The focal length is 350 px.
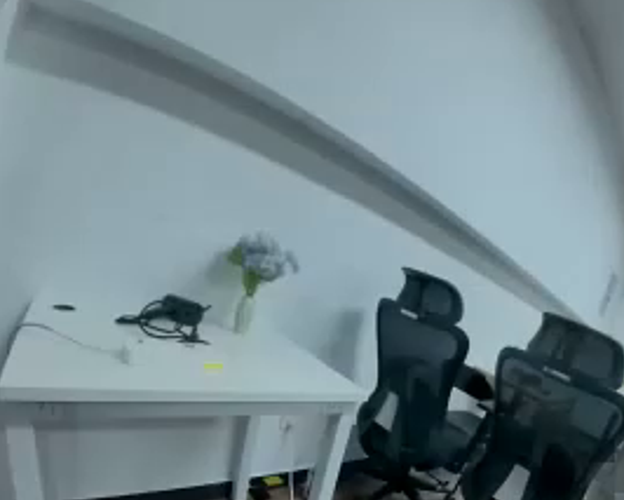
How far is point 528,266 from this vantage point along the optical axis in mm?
2109

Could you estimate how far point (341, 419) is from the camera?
94.0 cm

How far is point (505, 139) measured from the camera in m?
1.79

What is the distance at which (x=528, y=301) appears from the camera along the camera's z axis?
253.3 centimetres

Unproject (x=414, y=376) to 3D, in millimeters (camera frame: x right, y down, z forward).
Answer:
(399, 512, 1370)

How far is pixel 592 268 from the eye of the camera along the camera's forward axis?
9.186ft

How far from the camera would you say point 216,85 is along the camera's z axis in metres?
1.25

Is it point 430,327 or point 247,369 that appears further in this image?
point 430,327

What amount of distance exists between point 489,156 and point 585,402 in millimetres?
1370

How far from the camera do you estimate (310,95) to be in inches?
48.73

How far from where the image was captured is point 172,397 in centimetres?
68.3

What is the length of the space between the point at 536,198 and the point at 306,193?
150.8 cm

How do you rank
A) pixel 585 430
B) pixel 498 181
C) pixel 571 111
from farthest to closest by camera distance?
pixel 571 111, pixel 498 181, pixel 585 430

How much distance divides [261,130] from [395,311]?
85.1 centimetres

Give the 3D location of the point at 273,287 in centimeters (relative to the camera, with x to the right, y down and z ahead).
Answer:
(-14.8, 13.9, 144.4)

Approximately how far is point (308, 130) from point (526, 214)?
1.43m

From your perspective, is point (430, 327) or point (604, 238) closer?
point (430, 327)

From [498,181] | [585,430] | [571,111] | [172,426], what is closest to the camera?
[585,430]

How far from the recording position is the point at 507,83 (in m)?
1.72

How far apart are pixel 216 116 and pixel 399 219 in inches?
35.19

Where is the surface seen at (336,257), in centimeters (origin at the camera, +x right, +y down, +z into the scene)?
(10.1, 2.8, 157.3)

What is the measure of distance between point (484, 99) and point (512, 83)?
28.1 cm

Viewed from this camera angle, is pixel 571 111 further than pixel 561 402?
Yes
